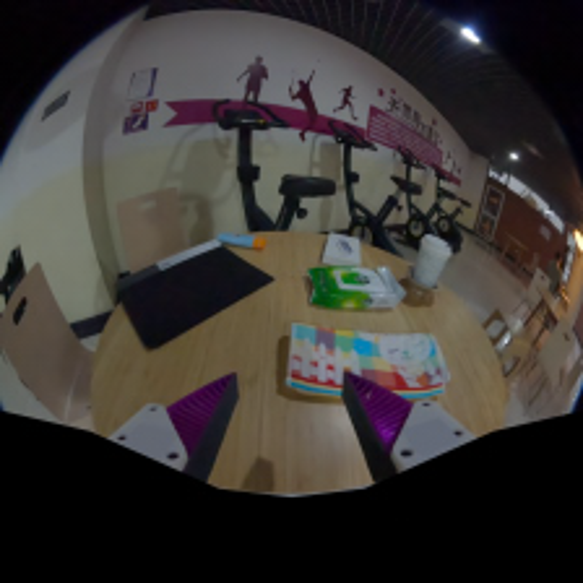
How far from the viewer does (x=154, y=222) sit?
1065mm

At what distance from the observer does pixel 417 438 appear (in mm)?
64

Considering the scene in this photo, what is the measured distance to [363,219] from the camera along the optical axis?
2006mm

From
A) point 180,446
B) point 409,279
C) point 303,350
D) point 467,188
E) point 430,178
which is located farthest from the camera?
point 467,188

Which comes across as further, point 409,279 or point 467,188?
point 467,188

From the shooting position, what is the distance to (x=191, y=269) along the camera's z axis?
50.9cm

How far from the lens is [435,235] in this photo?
259.2cm

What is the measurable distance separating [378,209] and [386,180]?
18.29 inches

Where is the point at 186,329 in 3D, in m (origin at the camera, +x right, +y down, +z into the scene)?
(-0.187, 0.068, 0.370)

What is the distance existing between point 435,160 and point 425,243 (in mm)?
4580

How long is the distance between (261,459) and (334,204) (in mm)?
2720

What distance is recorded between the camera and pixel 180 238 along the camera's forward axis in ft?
4.06

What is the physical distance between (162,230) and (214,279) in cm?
90.6

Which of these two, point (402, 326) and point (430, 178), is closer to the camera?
point (402, 326)

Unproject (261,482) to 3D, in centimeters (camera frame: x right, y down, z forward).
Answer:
(-3.5, 22.5, 19.1)

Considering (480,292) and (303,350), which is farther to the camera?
(480,292)

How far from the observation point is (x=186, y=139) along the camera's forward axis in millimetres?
1339

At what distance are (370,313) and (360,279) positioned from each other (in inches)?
3.15

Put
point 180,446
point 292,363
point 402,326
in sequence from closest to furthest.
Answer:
point 180,446 → point 292,363 → point 402,326

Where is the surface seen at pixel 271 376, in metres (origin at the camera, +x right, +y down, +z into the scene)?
(-0.030, 0.128, 0.324)

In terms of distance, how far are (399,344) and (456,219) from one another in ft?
23.65

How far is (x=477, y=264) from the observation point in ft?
10.62

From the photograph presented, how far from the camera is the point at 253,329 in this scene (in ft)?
1.31
